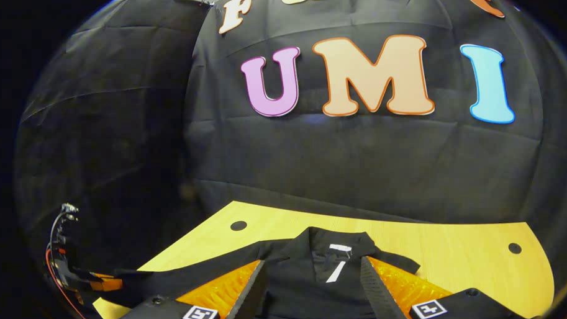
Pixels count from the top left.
Operator: Depth-wise, the spot at x=462, y=267 or the spot at x=382, y=215: which comes first?
Robot: the spot at x=462, y=267
Operator: Pick the farther one: the spot at x=275, y=163 or the spot at x=182, y=177.
Robot: the spot at x=182, y=177
Operator: In three-dimensional space, how far apart are the spot at x=384, y=163 and the spot at x=462, y=267? (in centimetres)
Robot: 42.4 cm
Operator: What is the distance between the camera and the spot at x=268, y=300? (in centimetres)
Robot: 29.7 cm
Operator: What depth would a depth sensor at the camera report for the spot at x=384, y=163? (in centimetres)
Robot: 59.0 cm
